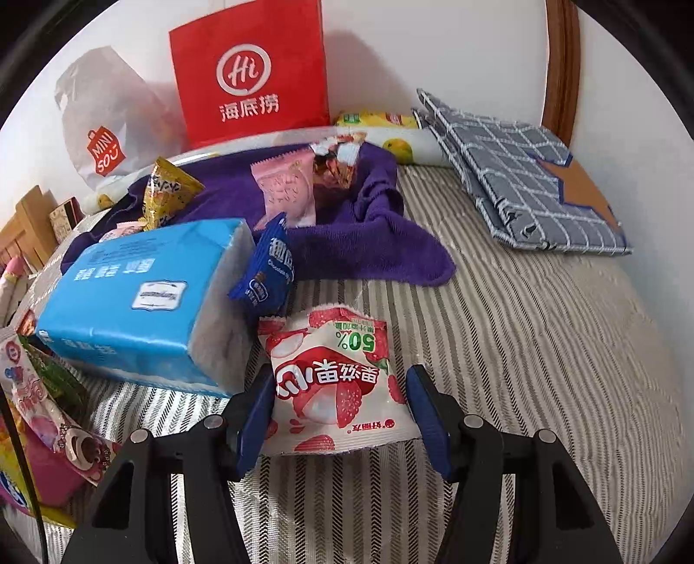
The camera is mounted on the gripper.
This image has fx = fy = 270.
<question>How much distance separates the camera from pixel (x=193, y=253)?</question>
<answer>10.9 cm.</answer>
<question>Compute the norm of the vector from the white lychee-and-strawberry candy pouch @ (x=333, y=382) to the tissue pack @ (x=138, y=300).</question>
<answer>9.2 cm.</answer>
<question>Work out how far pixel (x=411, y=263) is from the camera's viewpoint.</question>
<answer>16.9 cm.</answer>
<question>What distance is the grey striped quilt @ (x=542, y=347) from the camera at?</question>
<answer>13.4 cm.</answer>
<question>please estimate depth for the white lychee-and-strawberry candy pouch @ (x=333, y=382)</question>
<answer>10.1 cm.</answer>
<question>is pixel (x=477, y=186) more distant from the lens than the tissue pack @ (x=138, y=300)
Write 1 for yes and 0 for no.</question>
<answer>1</answer>
